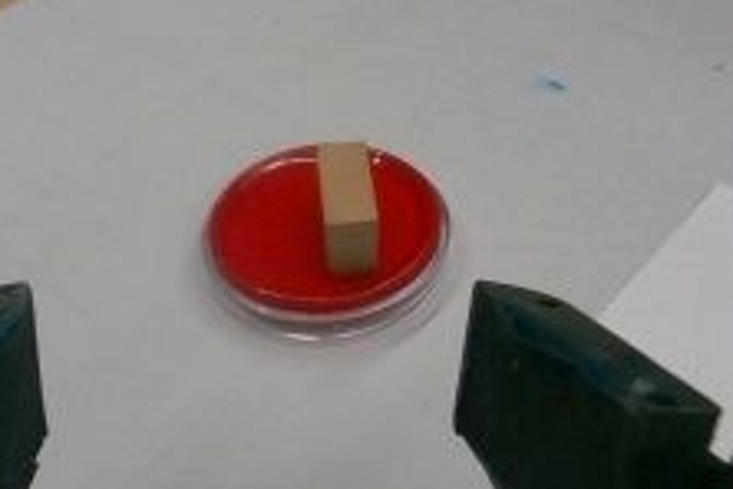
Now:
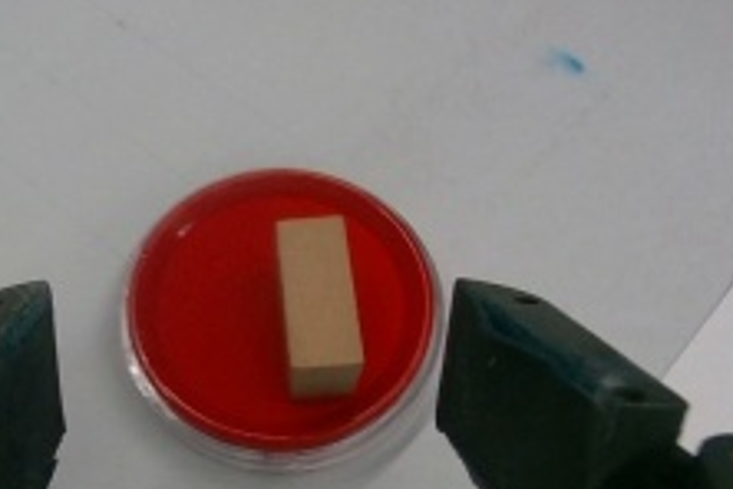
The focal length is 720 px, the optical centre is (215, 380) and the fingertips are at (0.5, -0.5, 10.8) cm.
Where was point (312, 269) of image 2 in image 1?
[341, 167]
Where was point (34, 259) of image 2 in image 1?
[141, 220]
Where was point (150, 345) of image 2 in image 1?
[224, 252]
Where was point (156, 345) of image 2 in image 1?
[229, 251]
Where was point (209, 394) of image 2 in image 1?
[265, 274]
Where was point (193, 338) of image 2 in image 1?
[255, 246]
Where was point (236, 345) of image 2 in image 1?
[287, 249]
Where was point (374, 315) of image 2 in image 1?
[393, 221]
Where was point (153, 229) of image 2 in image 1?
[228, 185]
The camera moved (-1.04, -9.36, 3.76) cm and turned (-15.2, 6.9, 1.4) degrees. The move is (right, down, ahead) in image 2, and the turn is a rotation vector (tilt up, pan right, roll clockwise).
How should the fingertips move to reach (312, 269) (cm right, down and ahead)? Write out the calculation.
Same point in image 1: (341, 167)
Lens distortion: small
Without the rotation = (341, 167) rotated by (15.2, -6.9, -1.4) degrees = (254, -62)
Disparity in y = -62 - 269 = -331 px
Pixels from centre = -62 - 380 = -442 px
Depth = (focal length × move down - pixels from centre × move ahead) / disparity = (720 × (-9.36) - (-442) × 3.76) / (-331) = (-6739.2 - (-1661.92)) / (-331) = -5077.28 / (-331) = 15.3 cm
Right of the camera = (x - centre x) × depth / focal length = (312 - 215) × 15.3 / 720 = 2.1 cm
Down from the camera = (y - centre y) × depth / focal length = (269 - 380) × 15.3 / 720 = -2.4 cm
From the fingertips = (right, down, depth) - fingertips = (2.1, -2.4, 15.3) - (0.5, -0.5, 10.8) = (1.6, -1.9, 4.5) cm
Between the fingers? no
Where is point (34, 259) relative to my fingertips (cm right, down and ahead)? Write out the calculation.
Same point in image 1: (141, 220)
Lens distortion: small
Without the rotation = (141, 220) rotated by (15.2, -6.9, -1.4) degrees = (32, -2)
Disparity in y = -2 - 259 = -261 px
Pixels from centre = -2 - 380 = -382 px
Depth = (focal length × move down - pixels from centre × move ahead) / disparity = (720 × (-9.36) - (-382) × 3.76) / (-261) = (-6739.2 - (-1436.32)) / (-261) = -5302.88 / (-261) = 20.3 cm
Right of the camera = (x - centre x) × depth / focal length = (34 - 215) × 20.3 / 720 = -5.1 cm
Down from the camera = (y - centre y) × depth / focal length = (259 - 380) × 20.3 / 720 = -3.4 cm
From the fingertips = (right, down, depth) - fingertips = (-5.1, -3.4, 20.3) - (0.5, -0.5, 10.8) = (-5.6, -2.9, 9.5) cm
Between the fingers? no
